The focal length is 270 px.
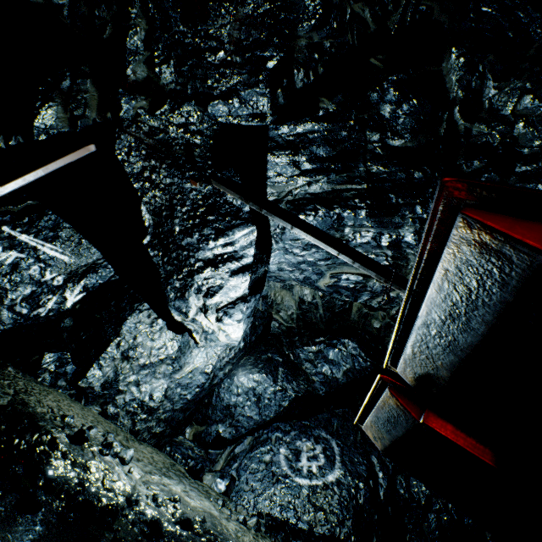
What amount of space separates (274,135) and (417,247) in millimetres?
3581

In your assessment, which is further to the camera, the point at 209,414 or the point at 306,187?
the point at 209,414

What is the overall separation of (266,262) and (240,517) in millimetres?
5487

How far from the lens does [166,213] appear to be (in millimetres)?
4367

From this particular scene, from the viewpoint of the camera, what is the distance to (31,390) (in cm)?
507

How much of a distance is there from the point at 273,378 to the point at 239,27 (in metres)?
8.99

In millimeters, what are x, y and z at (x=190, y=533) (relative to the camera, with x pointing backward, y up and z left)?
(-4359, -4216, 1287)

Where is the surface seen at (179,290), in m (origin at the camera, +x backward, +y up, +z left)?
(-5.55, -0.39, 1.88)

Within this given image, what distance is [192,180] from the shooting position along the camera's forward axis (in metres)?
4.00

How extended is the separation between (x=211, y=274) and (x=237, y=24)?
12.6 feet

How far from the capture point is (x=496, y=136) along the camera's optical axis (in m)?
4.13

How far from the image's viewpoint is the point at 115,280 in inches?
295

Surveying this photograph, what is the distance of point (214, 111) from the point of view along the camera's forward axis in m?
3.18

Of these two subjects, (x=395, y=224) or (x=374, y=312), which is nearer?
(x=395, y=224)

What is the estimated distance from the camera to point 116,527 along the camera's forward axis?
140 inches

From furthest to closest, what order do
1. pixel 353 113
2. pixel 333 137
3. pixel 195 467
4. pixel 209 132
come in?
pixel 195 467 > pixel 333 137 > pixel 353 113 > pixel 209 132

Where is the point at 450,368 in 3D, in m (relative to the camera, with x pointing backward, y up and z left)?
(-1.56, -0.56, -1.03)

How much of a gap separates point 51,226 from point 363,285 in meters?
7.69

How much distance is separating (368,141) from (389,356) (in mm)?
3872

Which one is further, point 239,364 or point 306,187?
point 239,364

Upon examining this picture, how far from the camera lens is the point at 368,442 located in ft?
27.5

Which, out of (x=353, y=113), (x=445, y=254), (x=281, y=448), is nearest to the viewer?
(x=445, y=254)

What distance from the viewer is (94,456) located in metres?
4.45
